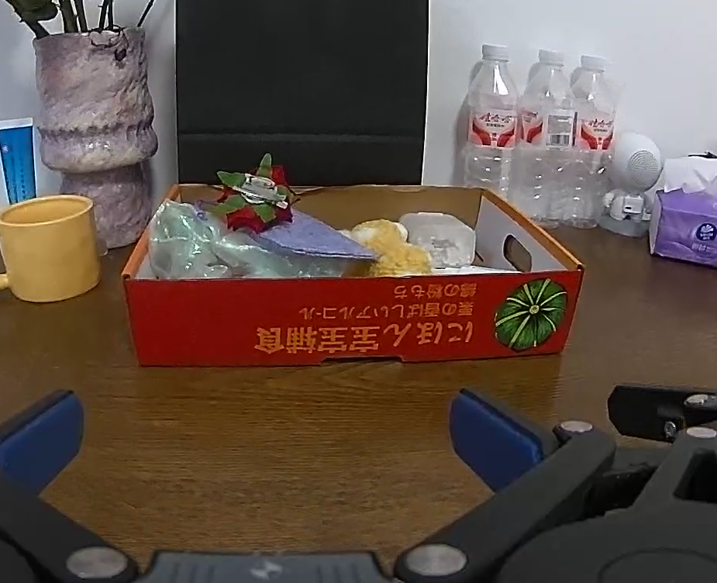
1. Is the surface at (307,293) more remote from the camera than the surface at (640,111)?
Nope
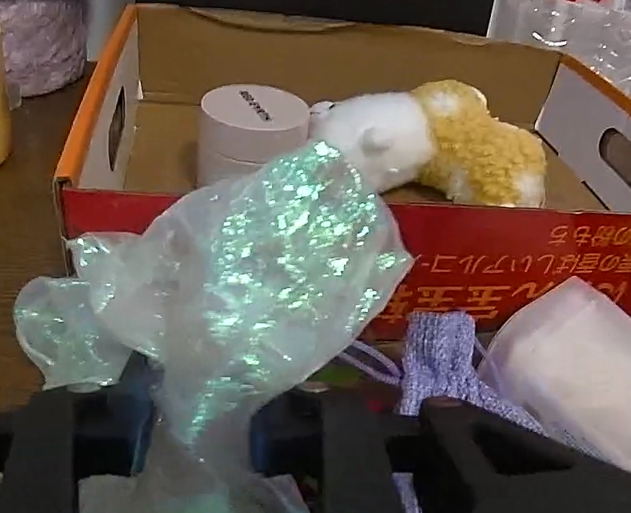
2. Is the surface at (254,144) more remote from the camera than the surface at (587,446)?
Yep
